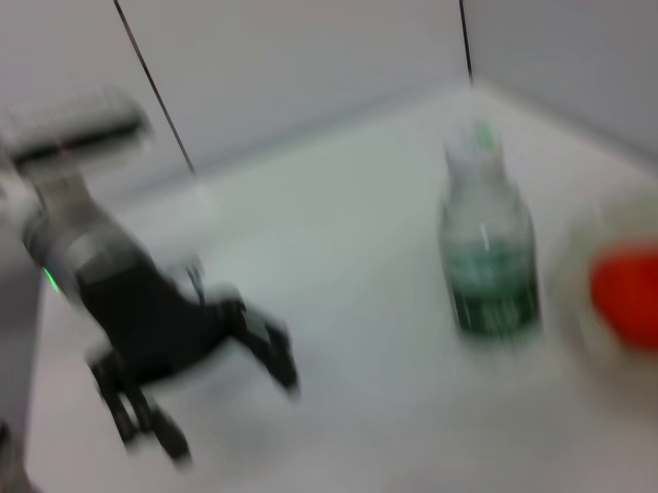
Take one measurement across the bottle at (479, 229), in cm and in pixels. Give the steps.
True span ~ 5.6 cm
Edges: (439, 233), (532, 225)
Span in pixels = sqrt((532 - 439)**2 + (233 - 225)**2) = 93 px
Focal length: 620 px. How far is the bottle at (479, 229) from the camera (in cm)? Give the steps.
Distance = focal length * true span / span in pixels = 620 * 5.6 / 93 = 37.3 cm
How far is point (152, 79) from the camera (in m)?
0.746
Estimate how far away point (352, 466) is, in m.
0.399
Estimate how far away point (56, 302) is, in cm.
65.2
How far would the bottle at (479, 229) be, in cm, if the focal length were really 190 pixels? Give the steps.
Distance = focal length * true span / span in pixels = 190 * 5.6 / 93 = 11.4 cm
